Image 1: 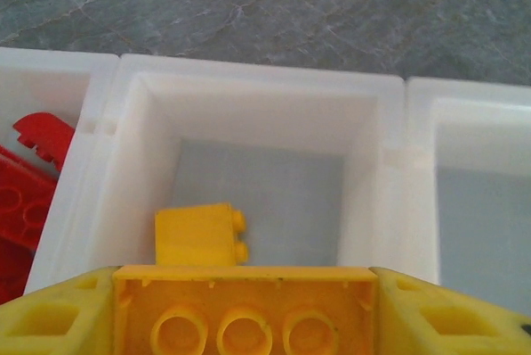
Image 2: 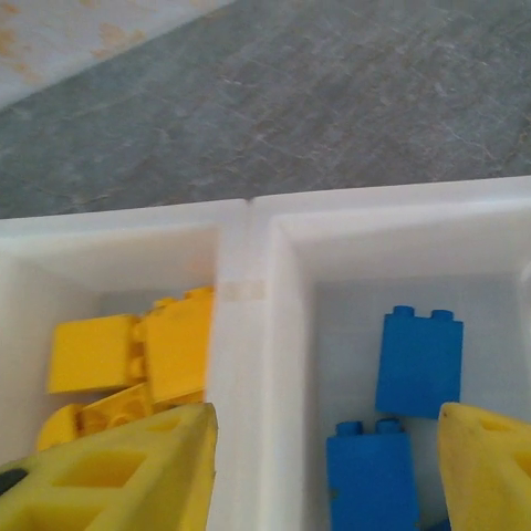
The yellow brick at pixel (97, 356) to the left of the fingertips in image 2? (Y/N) Y
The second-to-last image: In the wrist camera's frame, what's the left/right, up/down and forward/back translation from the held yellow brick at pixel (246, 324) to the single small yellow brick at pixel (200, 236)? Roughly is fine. 0.02 meters to the left / 0.00 meters up / 0.09 meters forward
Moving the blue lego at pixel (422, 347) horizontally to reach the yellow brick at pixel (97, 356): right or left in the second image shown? Left
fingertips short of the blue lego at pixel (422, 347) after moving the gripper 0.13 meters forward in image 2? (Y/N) N
